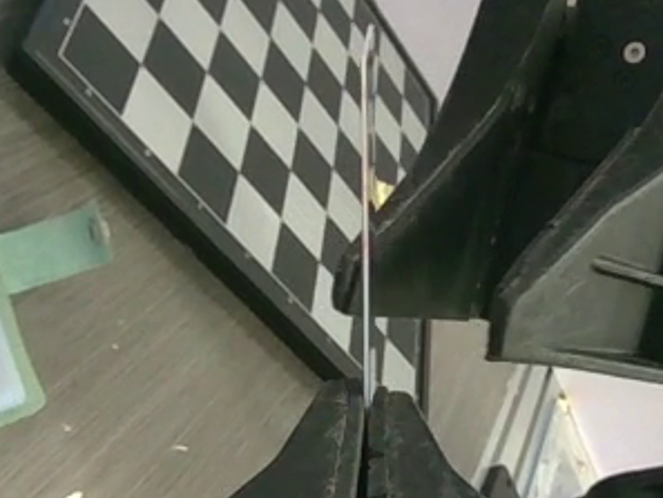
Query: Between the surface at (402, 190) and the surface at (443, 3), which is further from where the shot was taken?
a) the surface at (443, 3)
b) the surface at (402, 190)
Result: a
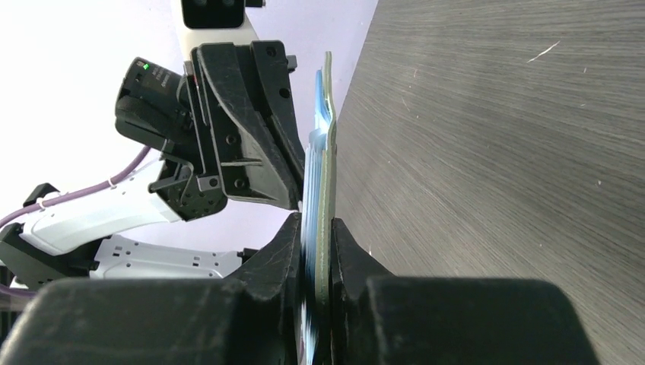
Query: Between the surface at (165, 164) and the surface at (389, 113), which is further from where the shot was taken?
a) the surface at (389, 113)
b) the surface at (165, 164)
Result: a
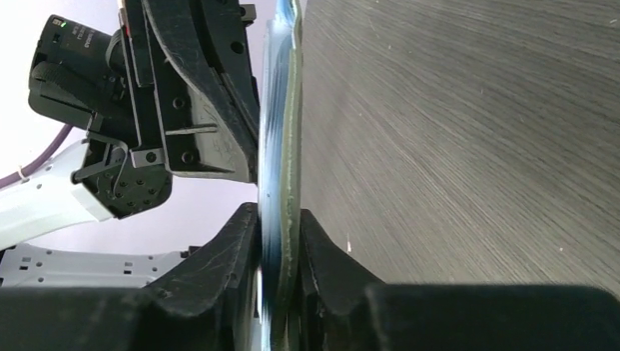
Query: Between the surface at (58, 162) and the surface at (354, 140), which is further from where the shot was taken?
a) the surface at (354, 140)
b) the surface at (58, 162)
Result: a
